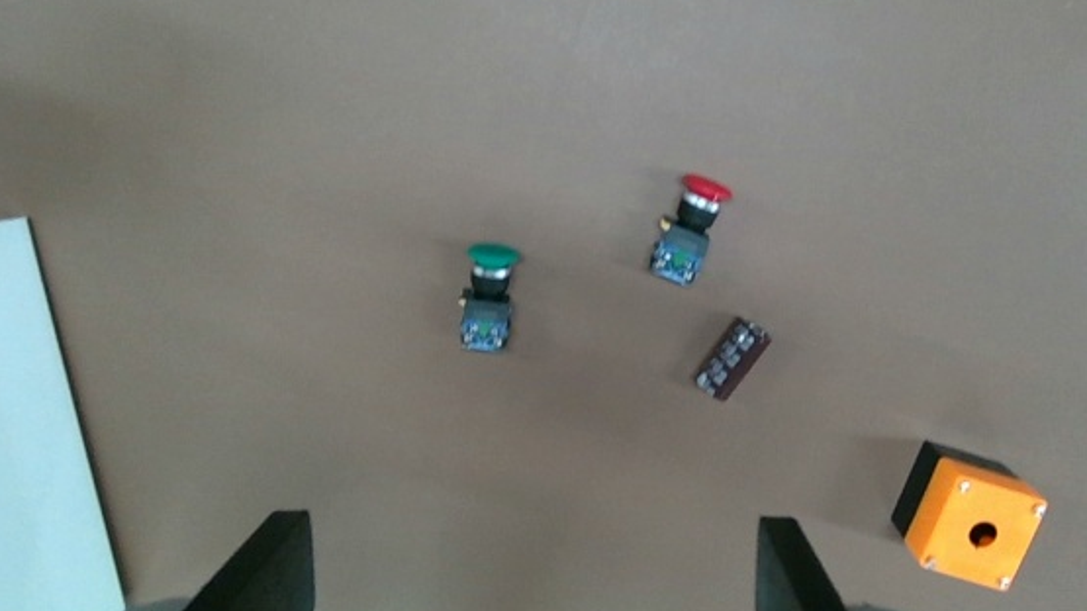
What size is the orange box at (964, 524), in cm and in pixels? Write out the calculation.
Actual span ≈ 9.5 cm
Endpoints: (944, 573), (991, 460)
Apparent span = √((991 - 944)² + (573 - 460)²) = 122 px
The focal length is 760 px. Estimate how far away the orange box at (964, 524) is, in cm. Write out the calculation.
Depth = focal length × actual span / apparent span = 760 × 9.5 / 122 = 59.2 cm
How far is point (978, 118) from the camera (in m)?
0.56
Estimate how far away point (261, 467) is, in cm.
63.6
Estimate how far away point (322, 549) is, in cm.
65.0
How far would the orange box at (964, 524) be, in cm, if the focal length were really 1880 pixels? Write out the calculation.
Depth = focal length × actual span / apparent span = 1880 × 9.5 / 122 = 146.4 cm
